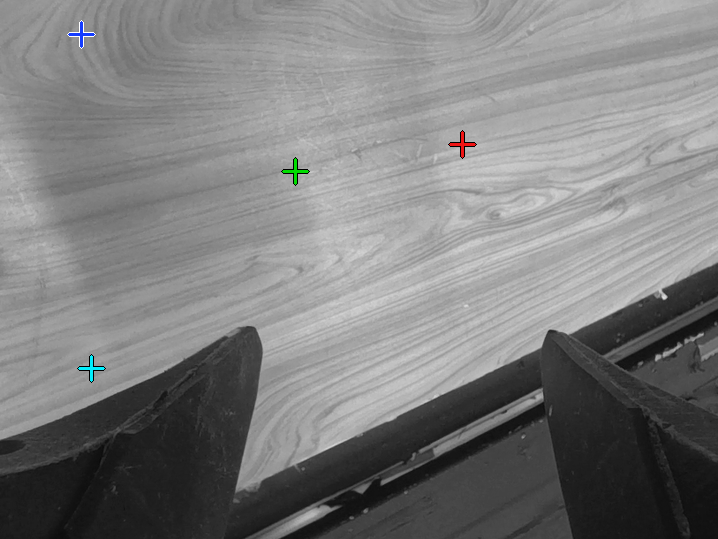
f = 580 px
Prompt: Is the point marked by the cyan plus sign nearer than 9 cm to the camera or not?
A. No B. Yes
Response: A

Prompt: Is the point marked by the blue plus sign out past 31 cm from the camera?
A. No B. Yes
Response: A

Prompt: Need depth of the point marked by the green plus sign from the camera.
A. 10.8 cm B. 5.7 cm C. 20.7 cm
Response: C

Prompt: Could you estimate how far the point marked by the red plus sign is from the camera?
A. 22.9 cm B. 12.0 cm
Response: A

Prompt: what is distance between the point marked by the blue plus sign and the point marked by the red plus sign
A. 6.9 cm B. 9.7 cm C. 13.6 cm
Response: C

